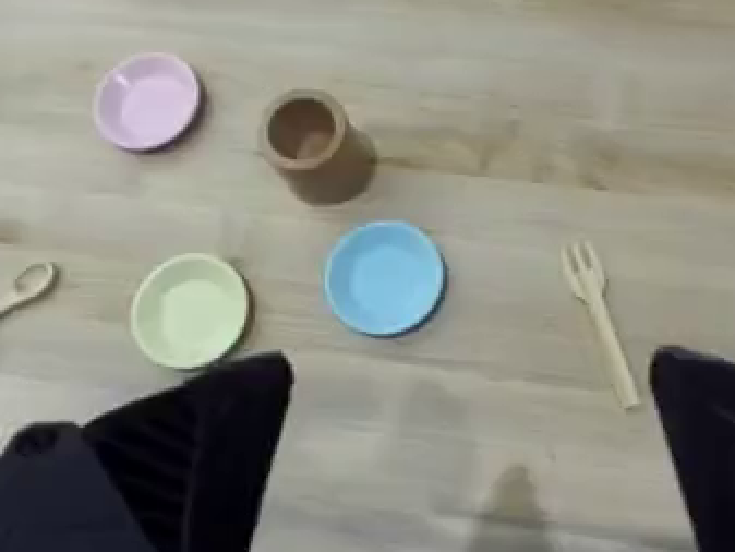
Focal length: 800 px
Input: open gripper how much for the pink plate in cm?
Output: 7.8 cm.
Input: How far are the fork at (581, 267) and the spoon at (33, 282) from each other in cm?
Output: 38.1 cm.
